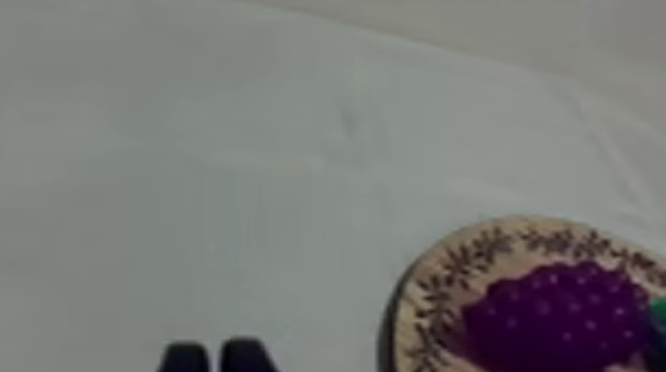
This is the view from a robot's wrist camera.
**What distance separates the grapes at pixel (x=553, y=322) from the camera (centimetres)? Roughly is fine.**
41 cm

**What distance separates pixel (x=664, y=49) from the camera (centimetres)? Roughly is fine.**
80 cm

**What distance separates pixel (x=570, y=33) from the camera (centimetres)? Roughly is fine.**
77 cm

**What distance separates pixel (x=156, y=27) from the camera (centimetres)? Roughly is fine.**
60 cm

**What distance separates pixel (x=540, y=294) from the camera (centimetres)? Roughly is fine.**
42 cm

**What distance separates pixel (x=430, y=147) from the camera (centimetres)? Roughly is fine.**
59 cm

